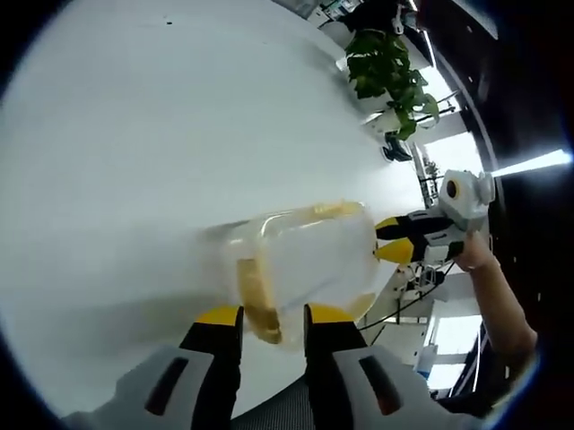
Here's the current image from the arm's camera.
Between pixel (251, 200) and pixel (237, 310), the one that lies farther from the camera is pixel (251, 200).
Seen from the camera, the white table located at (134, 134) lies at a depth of 0.13 m.
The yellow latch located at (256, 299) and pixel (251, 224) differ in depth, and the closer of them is the yellow latch located at (256, 299).
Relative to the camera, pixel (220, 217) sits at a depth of 0.18 m.
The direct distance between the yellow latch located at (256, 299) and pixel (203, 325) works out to 0.04 m.
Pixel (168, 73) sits 0.15 m from the camera.
